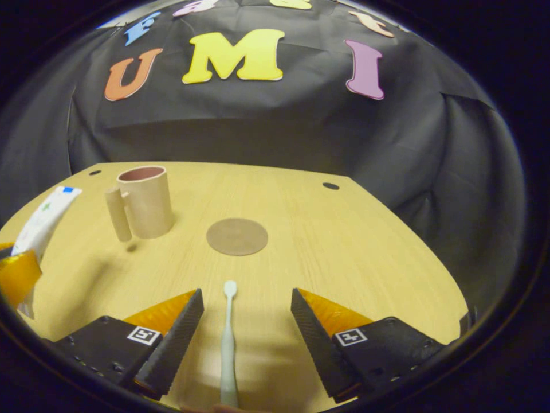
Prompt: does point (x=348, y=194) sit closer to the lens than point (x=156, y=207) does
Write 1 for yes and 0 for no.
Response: 0

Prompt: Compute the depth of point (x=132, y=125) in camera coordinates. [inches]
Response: approx. 20.0 in

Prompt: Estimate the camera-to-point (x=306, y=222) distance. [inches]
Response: approx. 13.5 in

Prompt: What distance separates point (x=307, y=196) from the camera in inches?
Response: approx. 18.2 in

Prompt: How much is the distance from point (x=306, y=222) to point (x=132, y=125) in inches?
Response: approx. 30.3 in

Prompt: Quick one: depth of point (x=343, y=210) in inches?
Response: approx. 16.3 in

